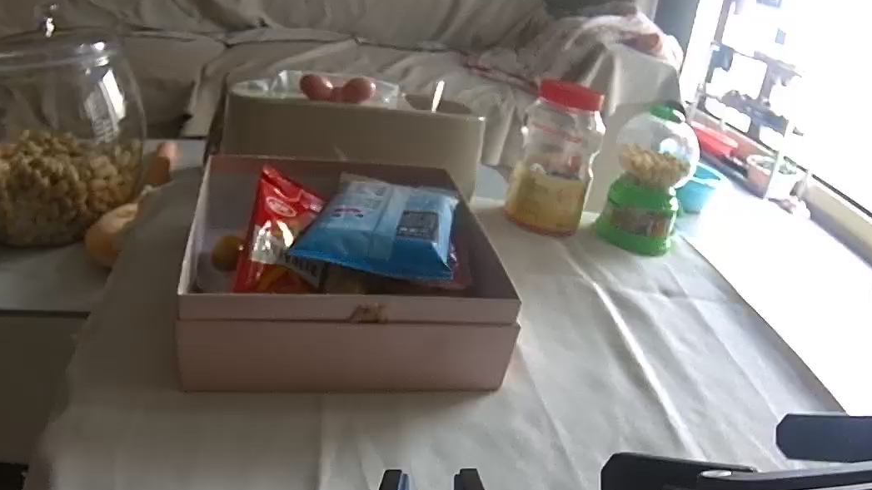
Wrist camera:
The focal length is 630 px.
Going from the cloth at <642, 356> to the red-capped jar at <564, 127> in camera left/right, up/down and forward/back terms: 3.2 centimetres left, 21.6 centimetres up and 11.2 centimetres forward.
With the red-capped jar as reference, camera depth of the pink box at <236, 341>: closer.
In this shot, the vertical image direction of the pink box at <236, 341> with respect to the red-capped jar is down.
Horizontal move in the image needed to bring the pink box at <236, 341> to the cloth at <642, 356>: right.
